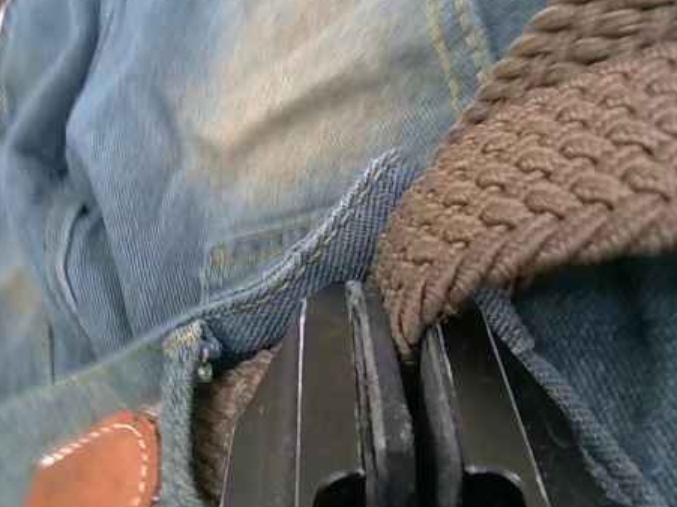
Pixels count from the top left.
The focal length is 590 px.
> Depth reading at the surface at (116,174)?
17.7 cm.
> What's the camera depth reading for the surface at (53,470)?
11.4 cm.
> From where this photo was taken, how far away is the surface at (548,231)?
6.5 cm.
